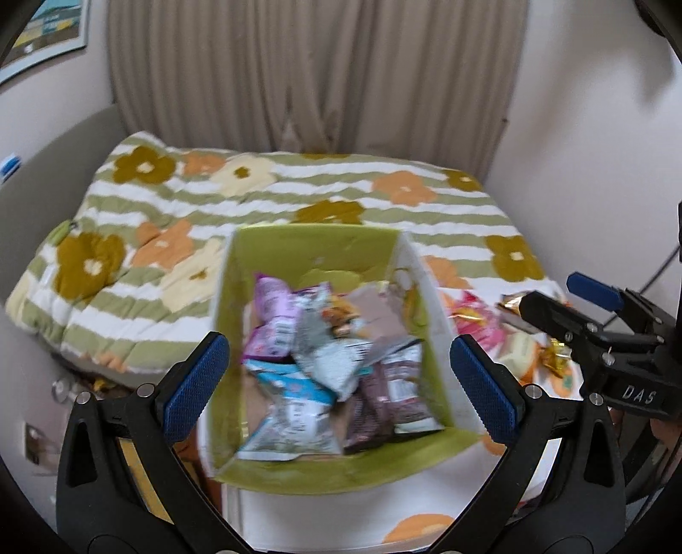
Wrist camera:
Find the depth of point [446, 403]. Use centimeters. 26 centimeters.
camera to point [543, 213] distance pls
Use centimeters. 95 centimeters.
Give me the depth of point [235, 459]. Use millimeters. 207 millimeters.
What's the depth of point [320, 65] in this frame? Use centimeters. 94 centimeters.
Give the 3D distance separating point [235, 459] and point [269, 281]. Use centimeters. 23 centimeters.
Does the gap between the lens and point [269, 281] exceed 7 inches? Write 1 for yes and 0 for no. 1
